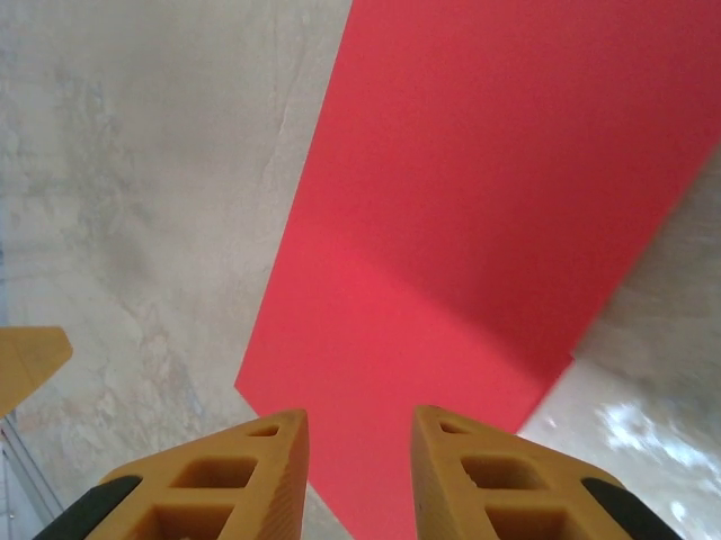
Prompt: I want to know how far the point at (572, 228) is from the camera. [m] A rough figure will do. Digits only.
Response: 0.10

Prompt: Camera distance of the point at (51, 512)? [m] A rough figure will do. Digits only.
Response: 0.43

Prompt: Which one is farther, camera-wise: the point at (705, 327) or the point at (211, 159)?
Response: point at (211, 159)

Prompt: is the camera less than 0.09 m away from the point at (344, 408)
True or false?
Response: False

